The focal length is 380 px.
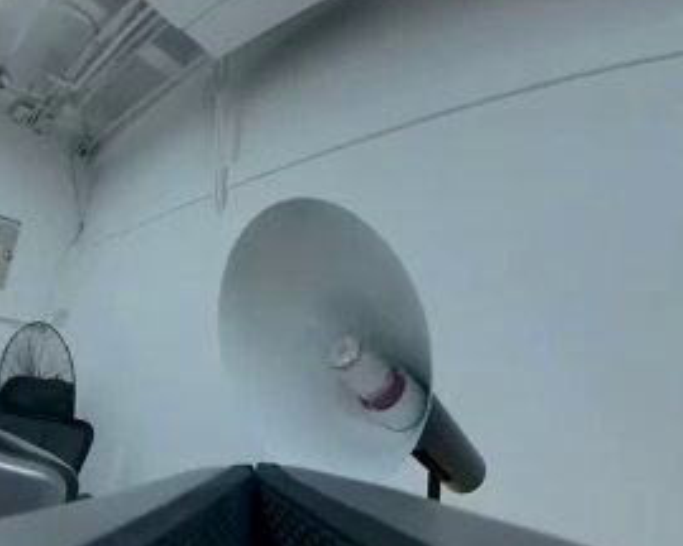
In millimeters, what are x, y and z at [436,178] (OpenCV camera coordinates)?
(309, -303, 1229)

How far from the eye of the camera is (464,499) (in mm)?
908

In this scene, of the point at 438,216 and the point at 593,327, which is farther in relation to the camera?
the point at 438,216

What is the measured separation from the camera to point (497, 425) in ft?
3.066

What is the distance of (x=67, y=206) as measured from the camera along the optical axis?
2.599 metres

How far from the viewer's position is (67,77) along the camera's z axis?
1.998m

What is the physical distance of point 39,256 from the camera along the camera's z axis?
7.784 feet

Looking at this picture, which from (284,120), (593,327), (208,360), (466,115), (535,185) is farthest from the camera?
(284,120)

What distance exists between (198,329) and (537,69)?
162.7 centimetres

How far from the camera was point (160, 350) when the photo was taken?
1.678 m

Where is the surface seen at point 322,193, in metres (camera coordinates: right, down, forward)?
(-0.068, -0.305, 1.449)

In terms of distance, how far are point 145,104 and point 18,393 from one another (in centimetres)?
206.7

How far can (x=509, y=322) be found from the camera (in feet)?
3.281

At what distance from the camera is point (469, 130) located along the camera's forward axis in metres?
1.218

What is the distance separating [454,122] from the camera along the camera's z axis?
1252mm

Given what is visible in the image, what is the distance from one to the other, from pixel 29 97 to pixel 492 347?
10.522 ft

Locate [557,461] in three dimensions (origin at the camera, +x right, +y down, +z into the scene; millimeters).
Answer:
(537, 443, 839)

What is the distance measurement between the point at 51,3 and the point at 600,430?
10.054 ft

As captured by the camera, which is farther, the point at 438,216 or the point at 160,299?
the point at 160,299

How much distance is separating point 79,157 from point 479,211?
315.9 cm

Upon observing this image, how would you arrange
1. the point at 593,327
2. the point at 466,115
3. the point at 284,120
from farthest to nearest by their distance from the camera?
the point at 284,120, the point at 466,115, the point at 593,327

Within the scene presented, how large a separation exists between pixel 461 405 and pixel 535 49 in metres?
1.160
